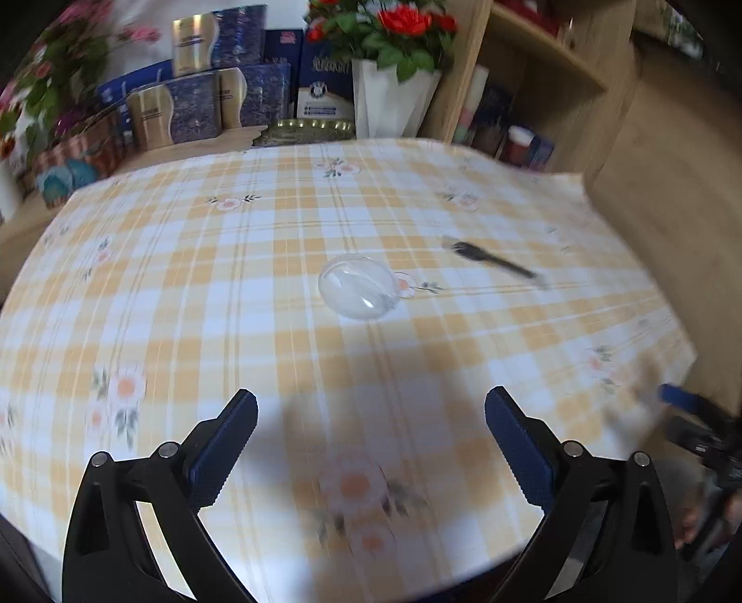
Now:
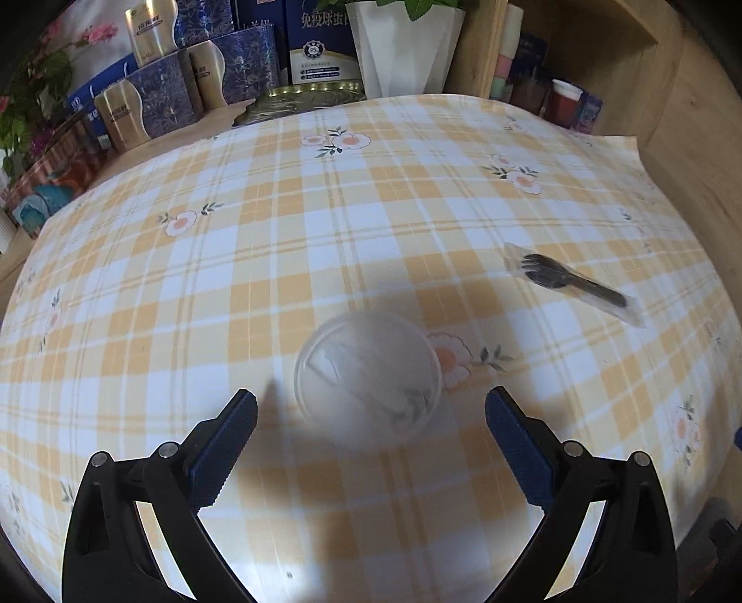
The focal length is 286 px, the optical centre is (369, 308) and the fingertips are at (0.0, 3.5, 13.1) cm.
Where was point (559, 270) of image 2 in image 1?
[480, 251]
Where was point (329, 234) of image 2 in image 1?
[334, 221]
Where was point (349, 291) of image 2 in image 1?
[348, 249]
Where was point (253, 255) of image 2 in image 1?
[286, 227]
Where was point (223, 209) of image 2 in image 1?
[261, 200]
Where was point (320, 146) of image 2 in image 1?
[325, 169]
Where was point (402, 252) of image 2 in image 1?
[378, 233]
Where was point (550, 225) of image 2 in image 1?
[478, 228]
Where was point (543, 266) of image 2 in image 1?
[468, 247]
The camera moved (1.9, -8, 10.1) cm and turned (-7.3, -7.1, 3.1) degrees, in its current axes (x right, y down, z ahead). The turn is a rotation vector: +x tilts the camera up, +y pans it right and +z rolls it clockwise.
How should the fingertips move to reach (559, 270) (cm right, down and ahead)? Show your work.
Match in image 1: (480, 251)
Lens distortion: large, but it has little effect on this depth
Corrected for the turn = (480, 251) rotated by (7.3, 7.1, -3.1) degrees = (524, 200)
Shift in y = 200 - 270 = -70 px
Pixels from centre = 200 - 308 = -108 px
Depth = (focal length · move down - pixels from centre · move ahead) / shift = (286 · (-8) - (-108) · 10.1) / (-70) = (-2288 - (-1090.8)) / (-70) = -1197.2 / (-70) = 17.1 cm
Right of the camera ≈ 13.7 cm
Down from the camera ≈ -2.7 cm
Offset = (right, down, depth) - fingertips = (13.7, -2.7, 17.1) - (0.0, 3.5, 13.1) = (13.7, -6.2, 4.0) cm
Is that point where the fingertips would close? no
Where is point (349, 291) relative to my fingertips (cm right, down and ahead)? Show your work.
Match in image 1: (348, 249)
Lens distortion: small
Corrected for the turn = (348, 249) rotated by (7.3, 7.1, -3.1) degrees = (379, 210)
Shift in y = 210 - 291 = -81 px
Pixels from centre = 210 - 308 = -98 px
Depth = (focal length · move down - pixels from centre · move ahead) / shift = (286 · (-8) - (-98) · 10.1) / (-81) = (-2288 - (-989.8)) / (-81) = -1298.2 / (-81) = 16.0 cm
Right of the camera = (x - centre x) · depth / focal length = (349 - 369) · 16.0 / 286 = -1.1 cm
Down from the camera = (y - centre y) · depth / focal length = (291 - 308) · 16.0 / 286 = -1.0 cm
Offset = (right, down, depth) - fingertips = (-1.1, -1.0, 16.0) - (0.0, 3.5, 13.1) = (-1.1, -4.5, 2.9) cm
Is that point where the fingertips would close? no
